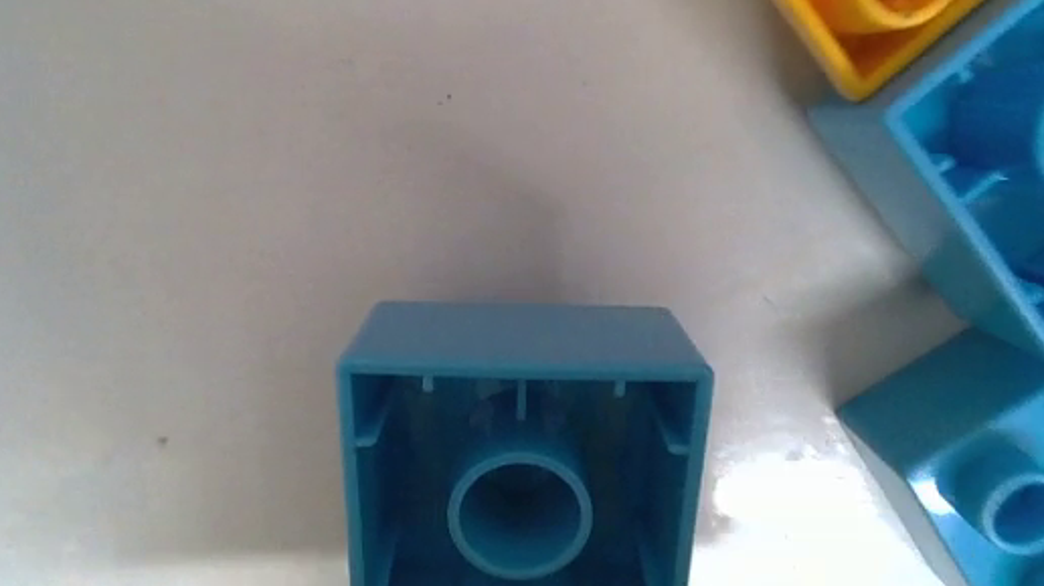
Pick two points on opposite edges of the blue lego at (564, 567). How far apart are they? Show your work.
Actual size ~ 3.1 cm
Edge pixels: (351, 567), (686, 567)
Size in the image = 686 - 351 = 335 px
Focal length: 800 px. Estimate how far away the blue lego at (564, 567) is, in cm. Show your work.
Distance from the camera = focal length * actual size / size in the image = 800 * 3.1 / 335 = 7.4 cm
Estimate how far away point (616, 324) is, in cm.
8.2
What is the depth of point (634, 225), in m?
0.096
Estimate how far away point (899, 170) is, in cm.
7.5
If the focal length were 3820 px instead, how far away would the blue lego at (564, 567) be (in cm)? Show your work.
Distance from the camera = focal length * actual size / size in the image = 3820 * 3.1 / 335 = 35.3 cm
